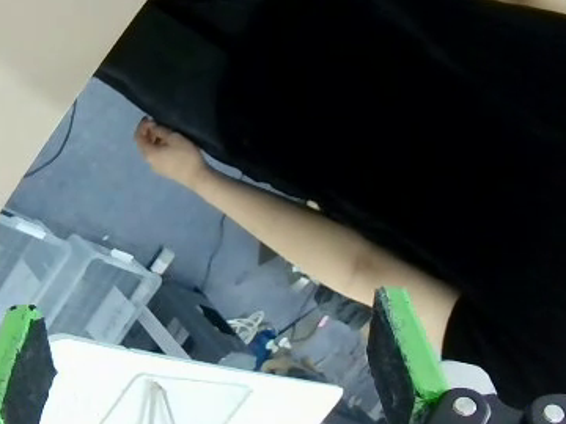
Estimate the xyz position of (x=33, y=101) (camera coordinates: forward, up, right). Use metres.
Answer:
(0.554, 0.116, -0.260)

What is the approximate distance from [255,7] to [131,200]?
1.378 m

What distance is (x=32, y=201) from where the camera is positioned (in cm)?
163.6

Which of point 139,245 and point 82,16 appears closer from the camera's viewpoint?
point 82,16

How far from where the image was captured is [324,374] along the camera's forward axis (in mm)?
3604

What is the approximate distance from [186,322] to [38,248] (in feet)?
2.238

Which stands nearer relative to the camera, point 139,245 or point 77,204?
point 77,204

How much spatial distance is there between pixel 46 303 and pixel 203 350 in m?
0.644

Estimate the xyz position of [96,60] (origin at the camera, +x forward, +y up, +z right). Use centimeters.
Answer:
(58.6, 16.6, -20.1)

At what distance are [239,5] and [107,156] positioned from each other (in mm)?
1223

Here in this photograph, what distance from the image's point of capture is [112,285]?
1996mm

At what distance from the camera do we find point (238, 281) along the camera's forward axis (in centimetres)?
260.6

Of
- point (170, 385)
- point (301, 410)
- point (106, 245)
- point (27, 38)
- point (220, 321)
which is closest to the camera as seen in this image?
point (27, 38)

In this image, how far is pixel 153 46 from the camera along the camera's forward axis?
70.5 centimetres

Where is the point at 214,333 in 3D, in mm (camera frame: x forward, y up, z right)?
(2148, -467, -253)

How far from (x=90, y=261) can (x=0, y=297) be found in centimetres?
33.0

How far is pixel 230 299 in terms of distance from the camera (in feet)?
8.627

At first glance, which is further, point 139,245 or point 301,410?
point 139,245

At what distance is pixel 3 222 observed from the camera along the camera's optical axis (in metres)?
1.518

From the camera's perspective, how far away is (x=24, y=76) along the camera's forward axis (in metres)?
0.532

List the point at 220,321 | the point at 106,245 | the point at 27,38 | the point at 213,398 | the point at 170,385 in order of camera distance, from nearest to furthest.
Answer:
the point at 27,38 → the point at 170,385 → the point at 213,398 → the point at 106,245 → the point at 220,321

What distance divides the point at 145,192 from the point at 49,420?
3.963 ft

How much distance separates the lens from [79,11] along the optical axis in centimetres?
54.1
